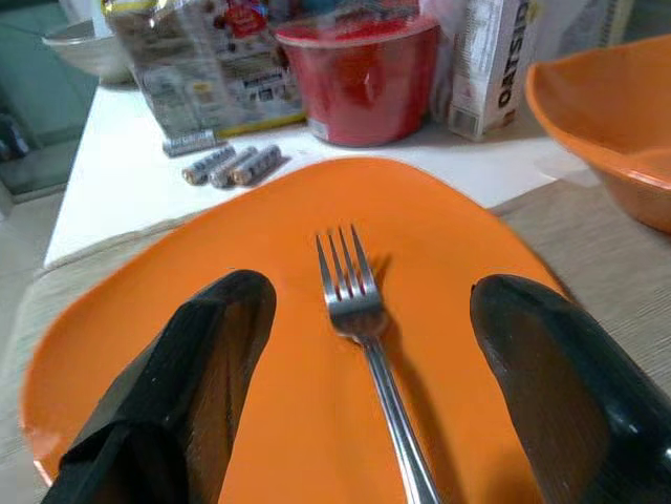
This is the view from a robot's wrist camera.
In terms of distance to the camera, which is greater: the surface at (363, 449) or the red tub located at (361, 74)?

The red tub located at (361, 74).

Compared with the point located at (210, 63), is the surface at (337, 379) closer to the camera? Return a boolean.

True

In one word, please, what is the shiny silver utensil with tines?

Fork

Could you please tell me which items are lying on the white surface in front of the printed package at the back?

Several batteries are lying on the white surface in front of the printed package.

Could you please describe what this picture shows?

A metal fork lies on an orange plate between two dark gripper fingers, with batteries, a red tub, packages and an orange bowl on the table behind it.

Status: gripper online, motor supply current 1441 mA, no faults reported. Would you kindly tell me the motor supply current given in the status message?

The motor supply current is 1441 mA.

